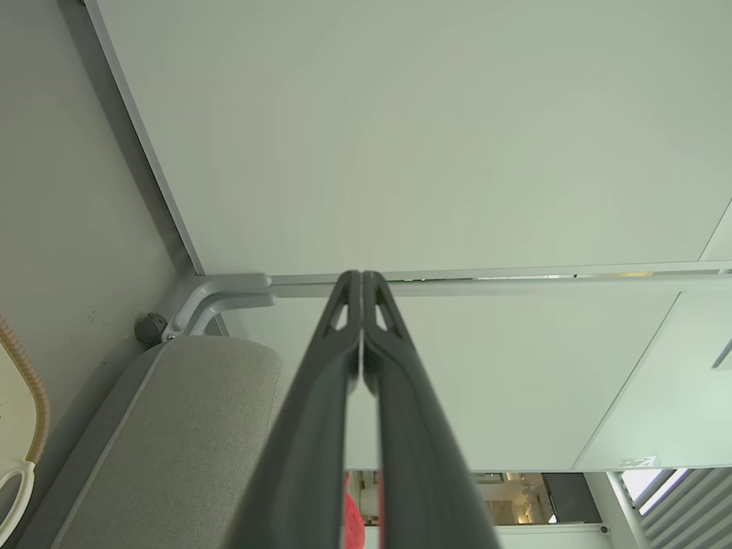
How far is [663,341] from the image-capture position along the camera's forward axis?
1.013 metres

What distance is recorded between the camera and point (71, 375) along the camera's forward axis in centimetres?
58.1

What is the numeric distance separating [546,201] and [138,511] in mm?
826

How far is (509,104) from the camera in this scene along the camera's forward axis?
2.054ft

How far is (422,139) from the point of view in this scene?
66.6 centimetres

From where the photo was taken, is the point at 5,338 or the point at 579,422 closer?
the point at 5,338

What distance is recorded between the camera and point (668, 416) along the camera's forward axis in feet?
4.141

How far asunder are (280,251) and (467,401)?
2.520 ft

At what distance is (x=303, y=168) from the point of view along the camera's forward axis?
70.5cm

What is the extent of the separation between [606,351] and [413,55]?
0.918 metres

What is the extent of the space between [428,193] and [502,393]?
73.3cm

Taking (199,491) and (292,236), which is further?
(292,236)

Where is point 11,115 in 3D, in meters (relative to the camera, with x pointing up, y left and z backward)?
(0.221, 0.493, -0.473)

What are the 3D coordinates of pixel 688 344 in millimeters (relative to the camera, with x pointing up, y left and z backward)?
(-188, -869, -1021)

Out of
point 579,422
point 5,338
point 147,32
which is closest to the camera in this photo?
point 5,338

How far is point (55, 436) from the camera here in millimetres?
547

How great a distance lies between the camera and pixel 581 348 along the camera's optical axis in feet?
3.369

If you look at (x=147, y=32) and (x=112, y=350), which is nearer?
(x=147, y=32)

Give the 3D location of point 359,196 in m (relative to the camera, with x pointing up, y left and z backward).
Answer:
(0.157, 0.011, -0.741)

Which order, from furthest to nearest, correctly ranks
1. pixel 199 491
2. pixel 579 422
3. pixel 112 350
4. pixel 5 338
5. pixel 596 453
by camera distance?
pixel 596 453 > pixel 579 422 > pixel 112 350 > pixel 199 491 > pixel 5 338

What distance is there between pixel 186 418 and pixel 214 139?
1.569 ft

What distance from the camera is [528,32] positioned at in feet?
1.824

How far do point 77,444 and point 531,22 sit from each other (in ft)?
3.045
